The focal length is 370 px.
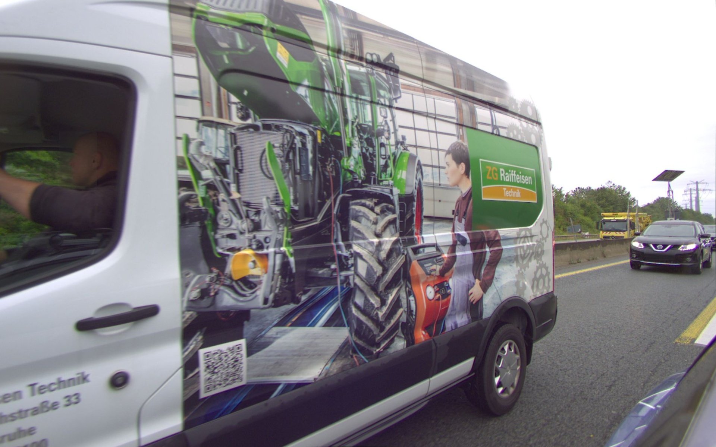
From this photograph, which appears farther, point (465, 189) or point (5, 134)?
point (465, 189)

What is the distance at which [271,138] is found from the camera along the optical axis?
59.4 inches

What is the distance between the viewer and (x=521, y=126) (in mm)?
3189

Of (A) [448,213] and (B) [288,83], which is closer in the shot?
(B) [288,83]

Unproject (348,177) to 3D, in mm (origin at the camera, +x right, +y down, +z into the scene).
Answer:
(-24, -196, 1808)

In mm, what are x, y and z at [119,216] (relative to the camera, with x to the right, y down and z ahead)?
(-801, -9, 1268)

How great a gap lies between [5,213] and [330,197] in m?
1.08

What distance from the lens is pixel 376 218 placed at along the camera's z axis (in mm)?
1837

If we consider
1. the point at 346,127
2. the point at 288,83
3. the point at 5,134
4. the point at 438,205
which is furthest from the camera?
the point at 438,205

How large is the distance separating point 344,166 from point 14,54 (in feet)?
3.94

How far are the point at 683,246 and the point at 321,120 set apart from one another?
47.0ft

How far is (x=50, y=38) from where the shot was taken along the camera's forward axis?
1195mm

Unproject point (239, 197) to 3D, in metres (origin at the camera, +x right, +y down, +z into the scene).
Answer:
(-0.48, -0.09, 1.55)

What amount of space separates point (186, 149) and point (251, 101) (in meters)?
0.42

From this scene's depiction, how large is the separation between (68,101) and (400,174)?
147 centimetres

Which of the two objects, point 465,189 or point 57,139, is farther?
point 465,189

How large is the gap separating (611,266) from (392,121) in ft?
45.6

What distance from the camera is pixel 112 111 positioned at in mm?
1342

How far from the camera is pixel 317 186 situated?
1.61 metres

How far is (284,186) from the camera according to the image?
1730 mm

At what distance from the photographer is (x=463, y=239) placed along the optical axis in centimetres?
247

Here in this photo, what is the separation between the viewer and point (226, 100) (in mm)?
1413

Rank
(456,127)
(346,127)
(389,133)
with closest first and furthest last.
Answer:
(346,127) < (389,133) < (456,127)
